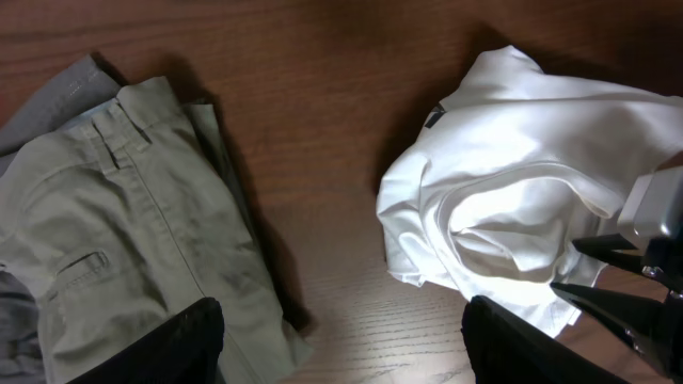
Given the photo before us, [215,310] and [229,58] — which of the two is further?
[229,58]

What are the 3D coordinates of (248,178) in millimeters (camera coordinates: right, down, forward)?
(-95, -14, 346)

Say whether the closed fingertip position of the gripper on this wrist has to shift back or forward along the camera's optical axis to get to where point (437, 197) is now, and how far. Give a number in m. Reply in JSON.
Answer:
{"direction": "forward", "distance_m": 0.184}

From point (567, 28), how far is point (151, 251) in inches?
16.46

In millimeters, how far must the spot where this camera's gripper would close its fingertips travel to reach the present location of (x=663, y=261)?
175

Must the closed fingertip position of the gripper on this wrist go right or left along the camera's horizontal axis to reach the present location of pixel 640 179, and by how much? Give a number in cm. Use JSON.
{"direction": "right", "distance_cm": 15.9}

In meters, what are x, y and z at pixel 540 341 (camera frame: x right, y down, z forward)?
(0.038, 0.029, 0.066)

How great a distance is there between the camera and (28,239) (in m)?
0.261

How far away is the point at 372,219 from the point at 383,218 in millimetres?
40

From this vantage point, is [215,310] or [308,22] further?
[308,22]

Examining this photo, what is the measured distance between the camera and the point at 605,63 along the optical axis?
1.057 feet

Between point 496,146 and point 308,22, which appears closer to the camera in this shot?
point 496,146

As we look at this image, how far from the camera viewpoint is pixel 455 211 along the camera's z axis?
0.892 feet

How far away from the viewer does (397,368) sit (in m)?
0.348

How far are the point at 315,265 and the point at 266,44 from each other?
0.732ft

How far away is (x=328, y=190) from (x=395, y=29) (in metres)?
0.168

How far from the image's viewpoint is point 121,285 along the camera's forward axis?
265 mm

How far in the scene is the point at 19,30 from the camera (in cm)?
35.1

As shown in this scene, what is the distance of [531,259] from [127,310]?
0.320 m

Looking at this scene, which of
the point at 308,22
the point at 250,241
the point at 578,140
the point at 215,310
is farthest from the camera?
the point at 308,22

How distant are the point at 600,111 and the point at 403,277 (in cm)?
20.0

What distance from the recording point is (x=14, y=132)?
1.127ft

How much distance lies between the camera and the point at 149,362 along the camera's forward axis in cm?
6.3

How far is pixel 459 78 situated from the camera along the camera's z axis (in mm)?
330

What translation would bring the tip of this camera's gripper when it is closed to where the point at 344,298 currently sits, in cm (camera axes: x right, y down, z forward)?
(0.1, 7.3, 25.2)

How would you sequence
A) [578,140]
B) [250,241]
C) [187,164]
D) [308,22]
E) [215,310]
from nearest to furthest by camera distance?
1. [215,310]
2. [578,140]
3. [187,164]
4. [250,241]
5. [308,22]

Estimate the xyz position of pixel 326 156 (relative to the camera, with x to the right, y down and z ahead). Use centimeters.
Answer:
(-1.7, -3.5, 34.1)
